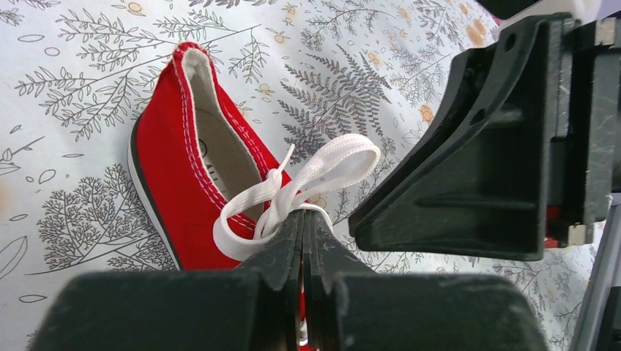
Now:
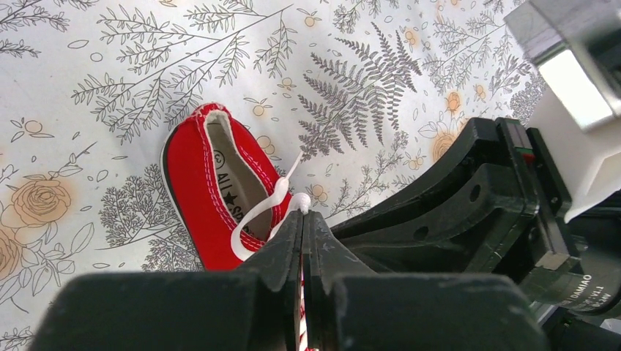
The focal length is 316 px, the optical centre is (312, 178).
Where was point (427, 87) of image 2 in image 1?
[399, 99]
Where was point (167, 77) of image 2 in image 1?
[135, 76]
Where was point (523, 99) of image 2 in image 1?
hidden
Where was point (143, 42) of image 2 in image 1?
[109, 43]
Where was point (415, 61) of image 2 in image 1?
[383, 78]
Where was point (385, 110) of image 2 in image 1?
[366, 117]
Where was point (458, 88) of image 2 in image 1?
[427, 102]
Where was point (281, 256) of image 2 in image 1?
on the gripper
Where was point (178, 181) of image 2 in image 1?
[150, 157]
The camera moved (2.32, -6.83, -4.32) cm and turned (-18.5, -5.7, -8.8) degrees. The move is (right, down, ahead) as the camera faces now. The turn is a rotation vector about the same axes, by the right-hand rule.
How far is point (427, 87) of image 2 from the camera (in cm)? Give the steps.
Same point in image 1: (399, 99)
Lens distortion: small
With the camera's turn undone = (399, 99) rotated by (18.5, 5.7, 8.8) degrees = (472, -8)
Disparity in y = -8 − 87 = -95 px
Pixels from centre = -8 − 178 = -186 px
Depth = (focal length × move down − pixels from centre × move ahead) ÷ disparity = (316 × (-6.83) − (-186) × (-4.32)) ÷ (-95) = (-2158.28 − 803.52) ÷ (-95) = -2961.8 ÷ (-95) = 31.2 cm
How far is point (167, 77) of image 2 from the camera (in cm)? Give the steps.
Same point in image 1: (135, 76)
Lens distortion: small
With the camera's turn undone = (135, 76) rotated by (18.5, 5.7, 8.8) degrees = (173, -75)
Disparity in y = -75 − 77 = -152 px
Pixels from centre = -75 − 178 = -253 px
Depth = (focal length × move down − pixels from centre × move ahead) ÷ disparity = (316 × (-6.83) − (-253) × (-4.32)) ÷ (-152) = (-2158.28 − 1092.96) ÷ (-152) = -3251.24 ÷ (-152) = 21.4 cm
